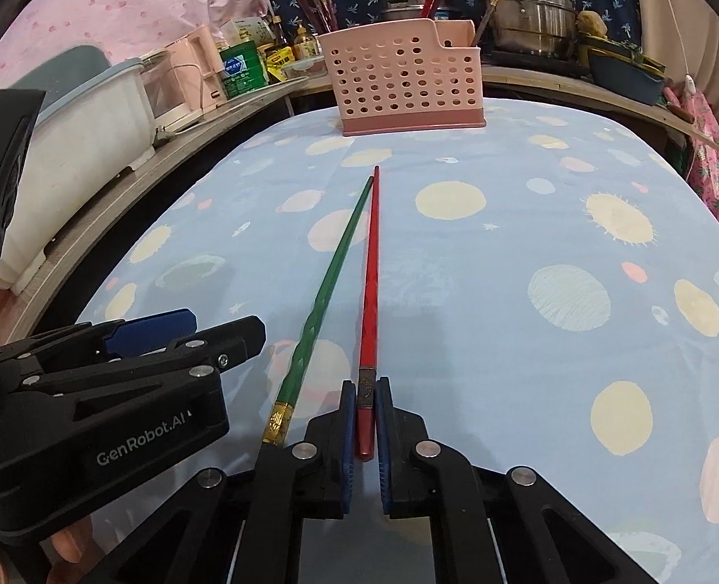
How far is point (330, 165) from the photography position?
0.987ft

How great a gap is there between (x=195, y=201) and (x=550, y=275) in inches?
14.91

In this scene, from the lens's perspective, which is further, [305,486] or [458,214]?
[458,214]

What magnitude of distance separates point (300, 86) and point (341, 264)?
2.020 feet

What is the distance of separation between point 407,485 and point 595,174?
0.302m

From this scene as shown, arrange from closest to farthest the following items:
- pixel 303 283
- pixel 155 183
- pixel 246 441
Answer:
pixel 246 441 → pixel 303 283 → pixel 155 183

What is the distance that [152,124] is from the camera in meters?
0.372

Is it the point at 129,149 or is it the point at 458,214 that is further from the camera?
the point at 129,149

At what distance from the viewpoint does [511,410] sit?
4.24 inches

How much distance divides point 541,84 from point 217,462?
0.747 metres

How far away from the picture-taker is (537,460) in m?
0.090

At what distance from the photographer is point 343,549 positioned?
3.29 inches

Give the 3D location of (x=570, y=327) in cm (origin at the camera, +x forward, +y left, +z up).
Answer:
(12.4, -10.3, -1.5)

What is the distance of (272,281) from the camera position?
0.193 m

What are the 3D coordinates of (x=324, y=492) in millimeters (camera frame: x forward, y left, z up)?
(63, 9, -48)

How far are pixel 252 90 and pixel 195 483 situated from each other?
2.951 feet

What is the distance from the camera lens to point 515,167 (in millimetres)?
235

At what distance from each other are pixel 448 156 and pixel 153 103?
0.760 meters

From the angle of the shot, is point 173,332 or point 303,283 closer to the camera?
point 173,332

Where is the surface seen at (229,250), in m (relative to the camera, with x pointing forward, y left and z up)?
(0.233, 0.105, 0.035)

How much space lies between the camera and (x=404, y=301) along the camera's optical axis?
15.8 centimetres

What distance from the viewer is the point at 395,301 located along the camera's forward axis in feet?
0.524

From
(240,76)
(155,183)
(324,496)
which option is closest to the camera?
(324,496)
